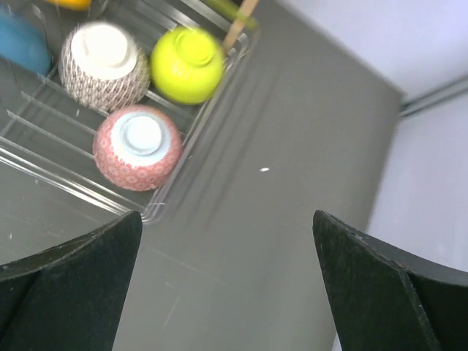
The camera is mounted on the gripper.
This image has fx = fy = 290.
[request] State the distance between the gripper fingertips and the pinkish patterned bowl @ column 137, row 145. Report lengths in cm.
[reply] Approximately 23.6 centimetres
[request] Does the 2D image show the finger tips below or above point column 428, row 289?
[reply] Above
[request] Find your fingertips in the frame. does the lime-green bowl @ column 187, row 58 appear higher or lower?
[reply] Higher
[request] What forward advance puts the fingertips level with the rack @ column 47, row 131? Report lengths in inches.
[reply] Approximately 8.6 inches
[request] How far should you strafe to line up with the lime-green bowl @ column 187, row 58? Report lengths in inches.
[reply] Left: 2.3 inches
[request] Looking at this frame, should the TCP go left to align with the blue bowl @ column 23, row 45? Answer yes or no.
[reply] Yes
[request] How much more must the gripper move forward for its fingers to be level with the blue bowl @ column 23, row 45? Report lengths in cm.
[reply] Approximately 23.5 centimetres
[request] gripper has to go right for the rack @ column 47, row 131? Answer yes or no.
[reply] No
